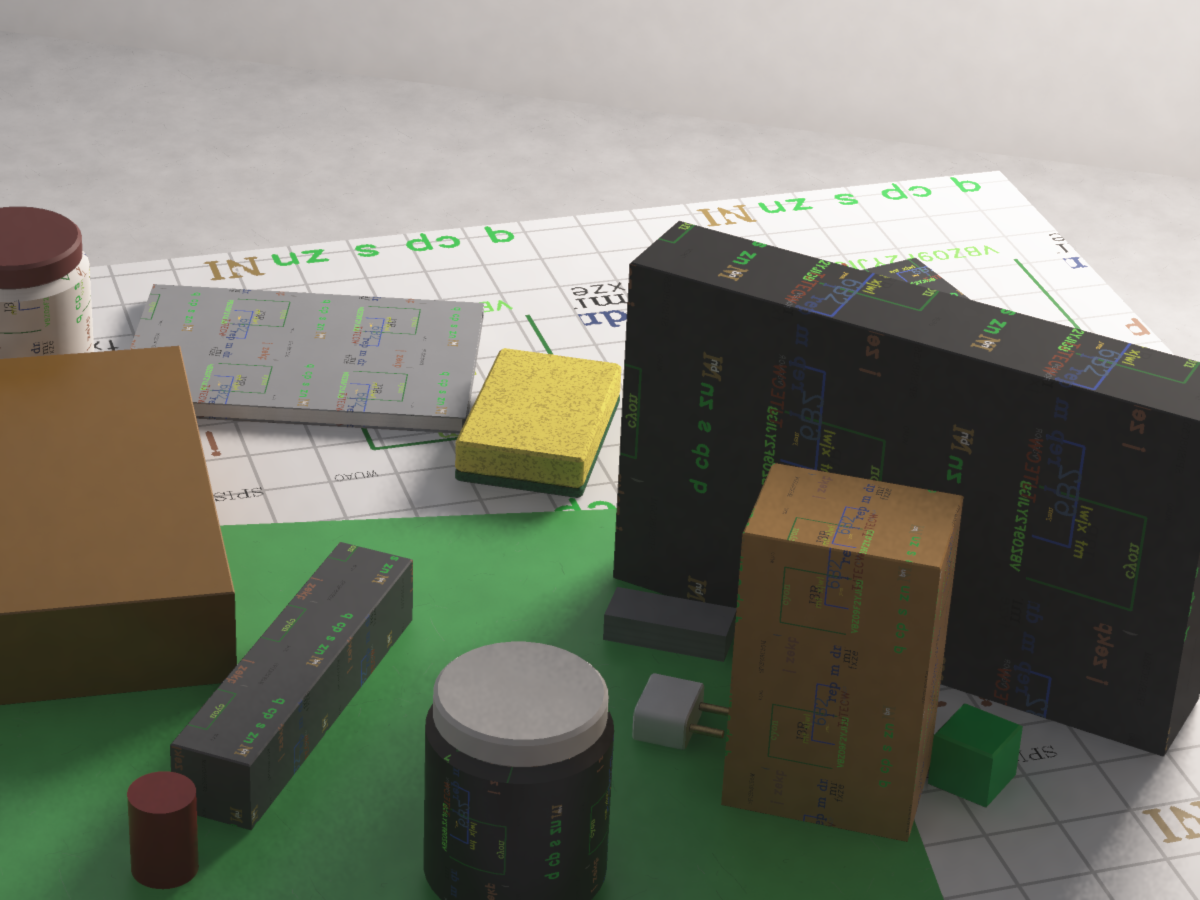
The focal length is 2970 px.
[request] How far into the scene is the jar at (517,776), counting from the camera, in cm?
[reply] 130 centimeters
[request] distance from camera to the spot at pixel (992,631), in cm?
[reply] 149 centimeters
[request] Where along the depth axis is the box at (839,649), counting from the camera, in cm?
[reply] 136 centimeters
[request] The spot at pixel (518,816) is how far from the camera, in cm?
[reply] 131 centimeters
